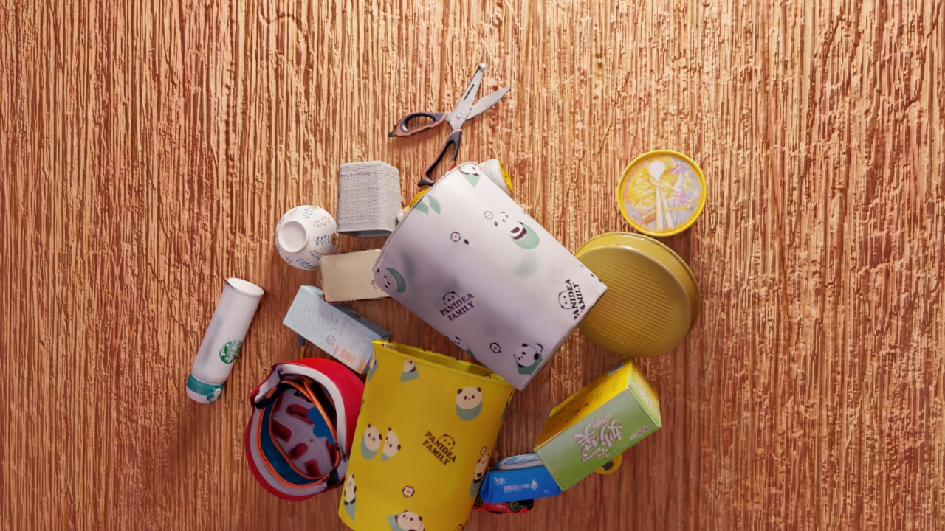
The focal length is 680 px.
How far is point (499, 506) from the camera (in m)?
1.058
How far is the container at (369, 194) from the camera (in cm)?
111.3
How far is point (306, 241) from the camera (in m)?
1.131
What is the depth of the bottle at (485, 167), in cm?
108.2
